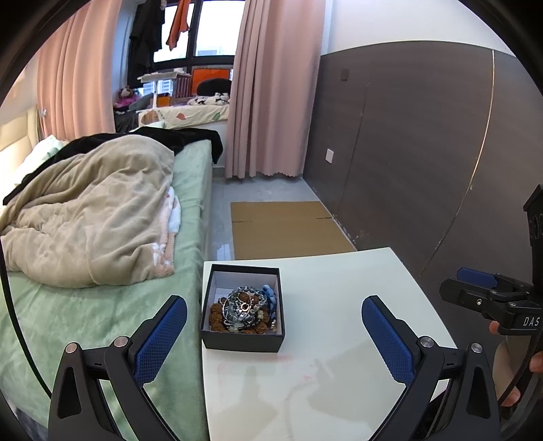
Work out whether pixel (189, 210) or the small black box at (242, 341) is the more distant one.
pixel (189, 210)
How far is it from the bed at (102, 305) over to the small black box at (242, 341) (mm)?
261
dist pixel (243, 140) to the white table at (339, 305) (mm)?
1441
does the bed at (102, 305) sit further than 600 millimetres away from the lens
No.
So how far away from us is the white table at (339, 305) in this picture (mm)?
336
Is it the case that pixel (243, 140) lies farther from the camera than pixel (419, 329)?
Yes.
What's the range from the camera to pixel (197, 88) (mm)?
1445
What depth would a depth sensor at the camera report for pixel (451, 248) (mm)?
541
